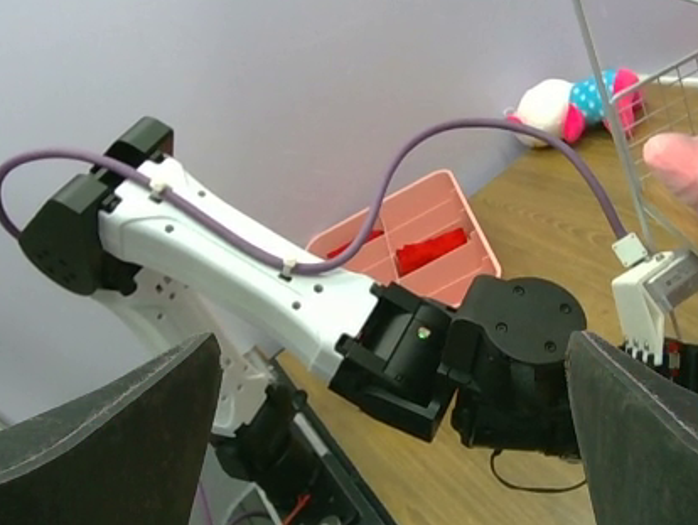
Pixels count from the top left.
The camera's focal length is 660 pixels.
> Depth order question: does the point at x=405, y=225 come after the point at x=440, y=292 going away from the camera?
yes
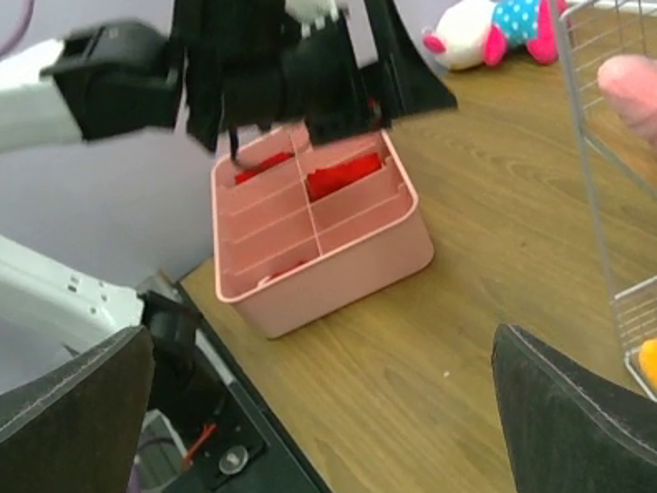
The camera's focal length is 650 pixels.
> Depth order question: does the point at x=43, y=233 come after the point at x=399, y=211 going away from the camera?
yes
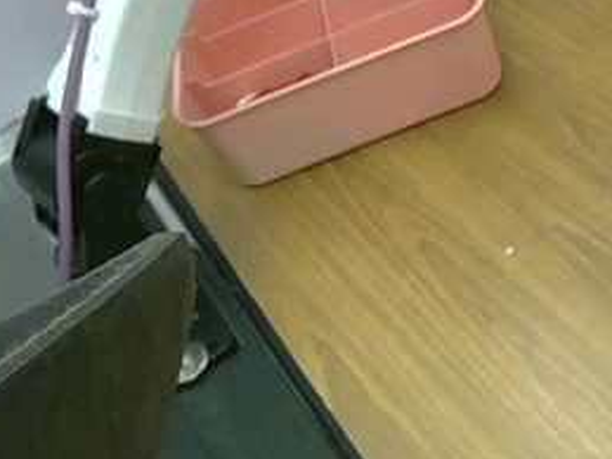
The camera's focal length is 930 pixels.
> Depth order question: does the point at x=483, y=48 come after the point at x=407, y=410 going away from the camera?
yes
